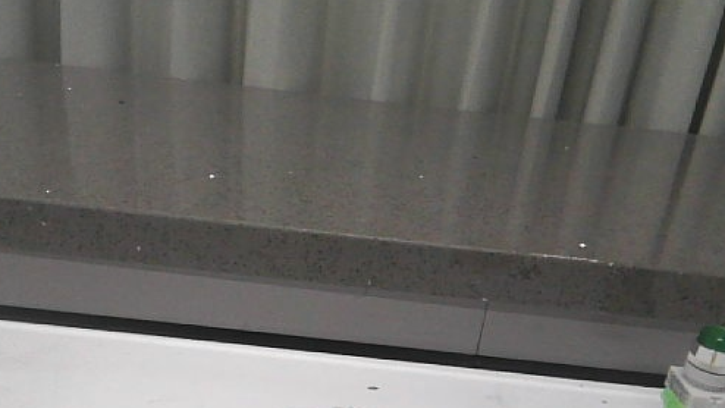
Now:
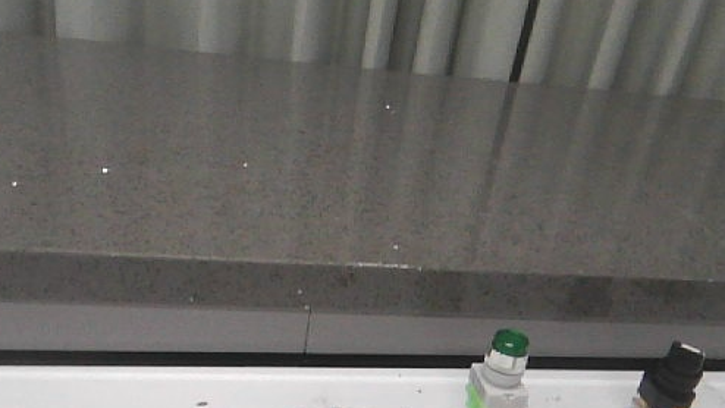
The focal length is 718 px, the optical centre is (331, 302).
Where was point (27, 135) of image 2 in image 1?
[220, 146]
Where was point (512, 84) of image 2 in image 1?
[692, 135]
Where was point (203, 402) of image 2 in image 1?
[374, 387]
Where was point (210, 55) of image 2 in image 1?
[381, 102]
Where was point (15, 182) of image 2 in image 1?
[212, 175]
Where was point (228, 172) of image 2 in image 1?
[404, 181]
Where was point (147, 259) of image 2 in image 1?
[331, 237]
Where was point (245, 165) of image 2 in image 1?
[421, 176]
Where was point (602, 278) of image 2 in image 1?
out of view
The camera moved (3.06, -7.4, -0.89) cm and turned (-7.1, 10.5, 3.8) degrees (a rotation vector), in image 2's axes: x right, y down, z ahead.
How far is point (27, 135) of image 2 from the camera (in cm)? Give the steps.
Match in image 1: (220, 146)
Lens distortion: small
With the camera's turn undone = (220, 146) rotated by (7.1, -10.5, -3.8) degrees = (59, 52)
Shift in y = 52 - 135 = -83 px
Pixels from centre = 52 - 302 = -250 px
Depth = (focal length * move down - pixels from centre * move ahead) / shift = (718 * (-7.4) - (-250) * (-0.89)) / (-83) = (-5313.2 - 222.5) / (-83) = -5535.7 / (-83) = 66.7 cm
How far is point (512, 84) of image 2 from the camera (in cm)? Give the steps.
Match in image 1: (692, 135)
Lens distortion: small
With the camera's turn undone = (692, 135) rotated by (7.1, -10.5, -3.8) degrees = (536, 34)
Shift in y = 34 - 84 = -50 px
Pixels from centre = 34 - 302 = -268 px
Depth = (focal length * move down - pixels from centre * move ahead) / shift = (718 * (-7.4) - (-268) * (-0.89)) / (-50) = (-5313.2 - 238.52) / (-50) = -5551.72 / (-50) = 111.0 cm
